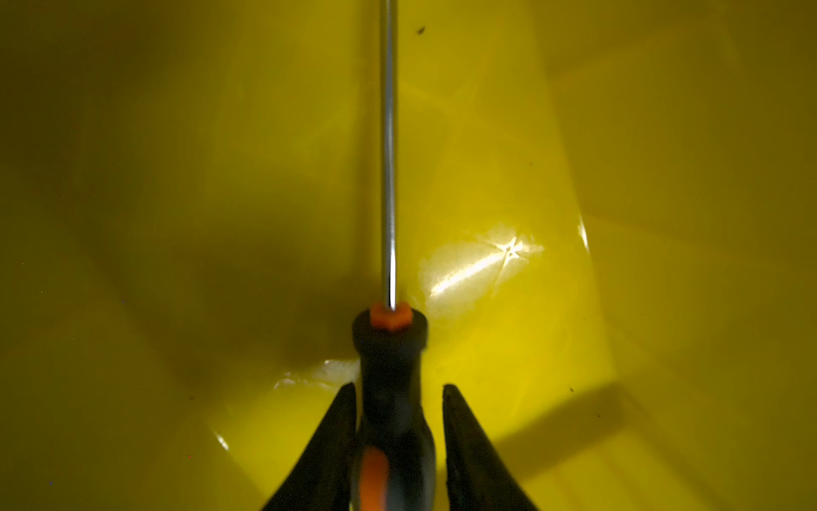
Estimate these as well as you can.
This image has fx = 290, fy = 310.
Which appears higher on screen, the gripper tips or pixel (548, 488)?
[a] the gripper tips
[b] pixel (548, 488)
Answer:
a
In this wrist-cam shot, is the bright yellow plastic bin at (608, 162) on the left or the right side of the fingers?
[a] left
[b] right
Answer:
b
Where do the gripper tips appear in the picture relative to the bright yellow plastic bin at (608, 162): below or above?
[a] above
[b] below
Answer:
b
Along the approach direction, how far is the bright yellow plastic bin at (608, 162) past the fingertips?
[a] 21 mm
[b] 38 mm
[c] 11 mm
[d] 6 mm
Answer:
a
